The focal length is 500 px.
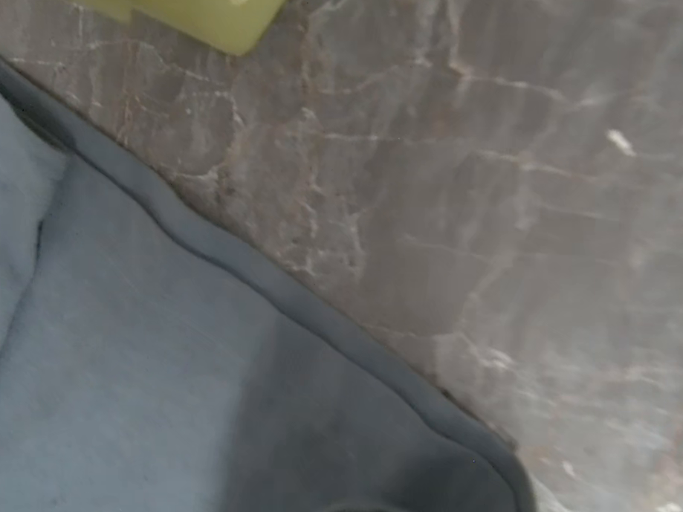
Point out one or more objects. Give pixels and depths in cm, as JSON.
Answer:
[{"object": "shirt", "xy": [8, 415], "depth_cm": 17.6}]

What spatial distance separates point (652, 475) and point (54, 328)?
181 mm

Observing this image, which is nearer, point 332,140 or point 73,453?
point 332,140

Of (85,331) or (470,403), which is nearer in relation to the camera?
(470,403)

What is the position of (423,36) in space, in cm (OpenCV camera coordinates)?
(1.9, -4.7, 12.6)

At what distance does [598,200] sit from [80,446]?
0.575 ft

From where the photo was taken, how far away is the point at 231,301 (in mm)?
146

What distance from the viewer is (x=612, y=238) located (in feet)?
0.386

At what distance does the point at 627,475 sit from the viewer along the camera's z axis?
119 millimetres

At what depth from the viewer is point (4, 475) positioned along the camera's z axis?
7.07 inches

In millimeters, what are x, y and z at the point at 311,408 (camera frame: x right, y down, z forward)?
(-9, 42, 141)

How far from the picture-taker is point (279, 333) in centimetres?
14.2

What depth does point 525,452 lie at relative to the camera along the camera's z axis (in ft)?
0.410

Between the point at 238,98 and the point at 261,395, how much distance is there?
0.080 metres

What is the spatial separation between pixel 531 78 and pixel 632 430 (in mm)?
79

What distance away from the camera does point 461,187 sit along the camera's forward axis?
0.126 metres

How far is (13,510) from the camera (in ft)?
0.589

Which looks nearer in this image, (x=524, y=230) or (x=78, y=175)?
(x=524, y=230)
